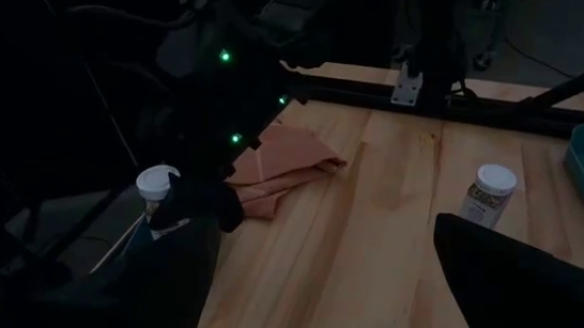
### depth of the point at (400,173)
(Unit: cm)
Maybe 58.4 cm.

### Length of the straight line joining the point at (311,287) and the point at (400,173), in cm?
Looks like 25.7 cm.

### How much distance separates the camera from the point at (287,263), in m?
Somewhere near 0.472 m.

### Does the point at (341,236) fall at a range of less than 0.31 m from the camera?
Nope.

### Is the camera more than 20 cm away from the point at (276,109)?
Yep.

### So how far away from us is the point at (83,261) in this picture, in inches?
Maybe 59.3 in.

